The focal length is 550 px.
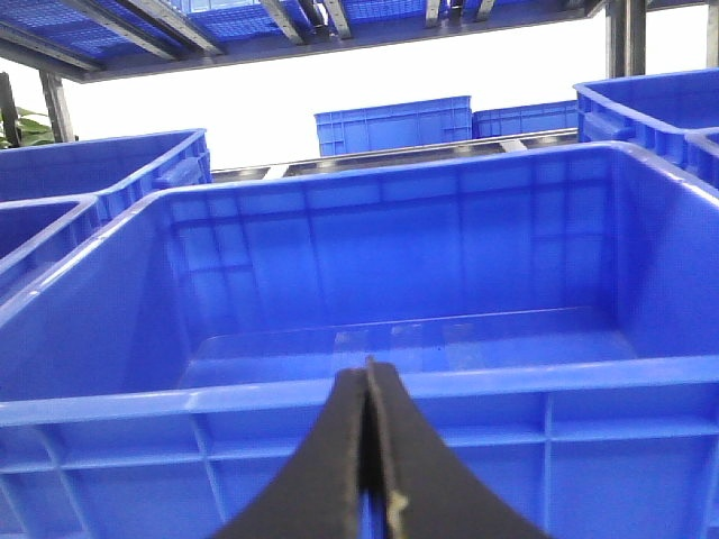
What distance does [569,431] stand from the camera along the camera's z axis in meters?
0.217

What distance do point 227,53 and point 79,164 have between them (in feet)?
4.776

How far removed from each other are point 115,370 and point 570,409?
0.326 metres

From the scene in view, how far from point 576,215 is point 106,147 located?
691 mm

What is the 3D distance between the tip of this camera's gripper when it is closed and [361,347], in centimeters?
41.2

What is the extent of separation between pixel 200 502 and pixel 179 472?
19 millimetres

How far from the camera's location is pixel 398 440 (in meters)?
0.083

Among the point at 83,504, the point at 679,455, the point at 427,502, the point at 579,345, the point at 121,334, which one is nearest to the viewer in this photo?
the point at 427,502

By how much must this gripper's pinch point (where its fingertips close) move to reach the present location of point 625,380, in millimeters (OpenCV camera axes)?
(95, 13, 86)

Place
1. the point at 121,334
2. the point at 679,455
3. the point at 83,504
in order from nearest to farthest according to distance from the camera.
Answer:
the point at 679,455 < the point at 83,504 < the point at 121,334

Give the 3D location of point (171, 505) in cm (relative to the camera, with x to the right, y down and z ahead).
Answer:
(-8.2, 11.1, 24.8)

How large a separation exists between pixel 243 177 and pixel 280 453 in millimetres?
1016

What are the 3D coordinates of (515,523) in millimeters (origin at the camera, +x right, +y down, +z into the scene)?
(18, 30, 63)

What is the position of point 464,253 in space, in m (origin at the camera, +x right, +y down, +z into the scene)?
(0.102, -0.003, 0.521)

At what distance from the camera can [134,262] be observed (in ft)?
1.497

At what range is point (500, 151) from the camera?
1141mm

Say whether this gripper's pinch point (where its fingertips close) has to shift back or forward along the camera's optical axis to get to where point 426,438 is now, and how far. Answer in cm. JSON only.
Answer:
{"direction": "back", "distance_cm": 3.2}

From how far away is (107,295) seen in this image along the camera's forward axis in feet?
1.346

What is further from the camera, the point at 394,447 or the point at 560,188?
the point at 560,188

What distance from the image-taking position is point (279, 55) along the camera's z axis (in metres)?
2.158

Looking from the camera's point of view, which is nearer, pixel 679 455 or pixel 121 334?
pixel 679 455

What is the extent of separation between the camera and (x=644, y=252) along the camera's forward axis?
0.435 m

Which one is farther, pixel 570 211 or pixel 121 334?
pixel 570 211

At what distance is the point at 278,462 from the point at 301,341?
31.2 centimetres

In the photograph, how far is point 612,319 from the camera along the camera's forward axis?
0.506 metres

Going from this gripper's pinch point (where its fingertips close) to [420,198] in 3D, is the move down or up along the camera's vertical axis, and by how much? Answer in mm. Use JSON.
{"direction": "up", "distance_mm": 85}

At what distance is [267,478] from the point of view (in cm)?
23.9
